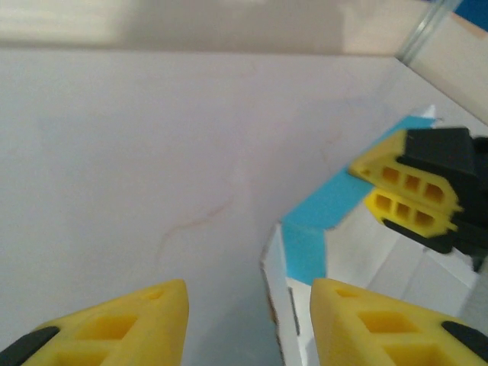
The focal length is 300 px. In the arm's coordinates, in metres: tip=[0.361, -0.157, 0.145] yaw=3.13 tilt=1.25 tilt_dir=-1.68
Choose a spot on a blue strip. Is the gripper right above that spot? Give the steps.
Blue strip: at (303, 226)
Where the gripper would land: below the picture
Error right in the picture ≈ 0.036 m
Error up in the picture ≈ 0.049 m
Picture right, in the arm's axes = (cos(yaw), sin(yaw)) = (cos(3.13), sin(3.13)) = (-1.000, 0.012)
Picture up, in the arm's axes = (-sin(yaw), cos(yaw)) = (-0.012, -1.000)
Move = error right · picture right + error up · picture up = 0.036 · (-1.000, 0.012) + 0.049 · (-0.012, -1.000) = (-0.037, -0.049) m
Target = tip + move = (0.361, -0.157) + (-0.037, -0.049) = (0.324, -0.206) m
Length of the move = √((-0.037)² + (-0.049)²) = 0.061 m
Lined up (within 0.02 m)? 0.061 ≥ 0.02, so no
